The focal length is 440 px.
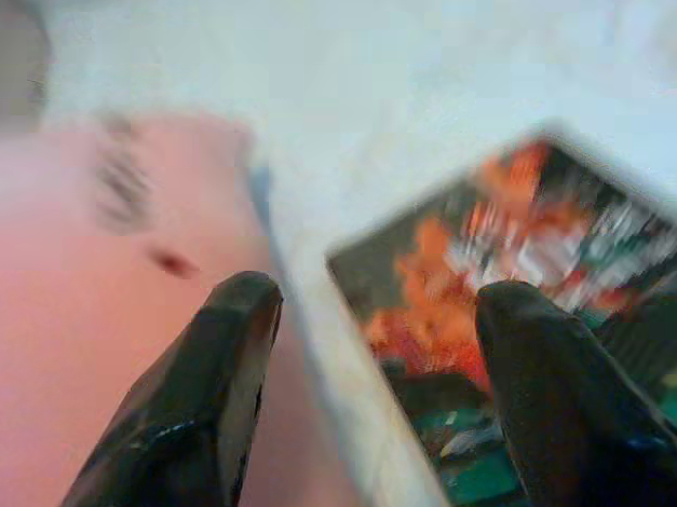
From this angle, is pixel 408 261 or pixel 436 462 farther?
pixel 408 261

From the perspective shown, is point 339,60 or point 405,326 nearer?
point 405,326

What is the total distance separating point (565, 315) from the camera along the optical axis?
0.261 feet

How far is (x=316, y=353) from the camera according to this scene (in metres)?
0.192

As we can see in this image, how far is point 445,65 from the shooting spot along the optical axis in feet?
1.006

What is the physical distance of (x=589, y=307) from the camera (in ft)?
0.547

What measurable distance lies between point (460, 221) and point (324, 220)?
0.075 metres

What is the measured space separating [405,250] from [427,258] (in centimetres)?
1.1

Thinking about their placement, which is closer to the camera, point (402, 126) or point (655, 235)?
point (655, 235)

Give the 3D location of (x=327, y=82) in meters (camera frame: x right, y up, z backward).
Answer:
(-0.008, 0.131, -0.340)

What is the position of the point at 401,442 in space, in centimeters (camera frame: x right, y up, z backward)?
(2.3, -6.9, -16.1)

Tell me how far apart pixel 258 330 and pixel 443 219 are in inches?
5.93

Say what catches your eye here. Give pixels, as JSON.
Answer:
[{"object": "pillow", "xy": [102, 319]}, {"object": "cover", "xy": [511, 275]}]

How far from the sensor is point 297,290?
21.8cm

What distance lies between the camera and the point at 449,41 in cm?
32.4

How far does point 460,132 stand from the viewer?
0.845 feet

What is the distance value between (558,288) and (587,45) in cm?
18.6

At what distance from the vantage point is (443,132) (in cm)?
26.3
